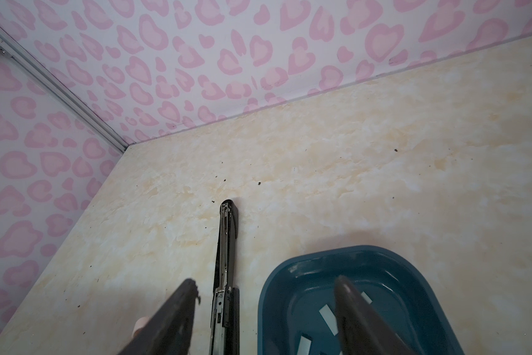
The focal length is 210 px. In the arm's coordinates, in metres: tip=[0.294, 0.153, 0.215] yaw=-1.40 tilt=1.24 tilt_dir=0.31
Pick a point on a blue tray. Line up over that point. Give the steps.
Blue tray: at (296, 291)
Going straight down, the gripper lands at: (332, 338)
Error right in the image ≈ -0.033 m
Error up in the image ≈ 0.045 m
Image right, in the arm's axes = (cos(yaw), sin(yaw)) = (cos(-1.40), sin(-1.40)) = (0.170, -0.985)
Image up, in the arm's axes = (-sin(yaw), cos(yaw)) = (0.985, 0.170)
Move = error right × image right + error up × image up = -0.033 × (0.170, -0.985) + 0.045 × (0.985, 0.170) = (0.039, 0.040) m
Target = tip + move = (0.294, 0.153) + (0.039, 0.040) = (0.333, 0.193) m
Length of the move = √(0.039² + 0.040²) = 0.056 m
Already lined up (within 0.02 m)? 0.056 ≥ 0.02, so no
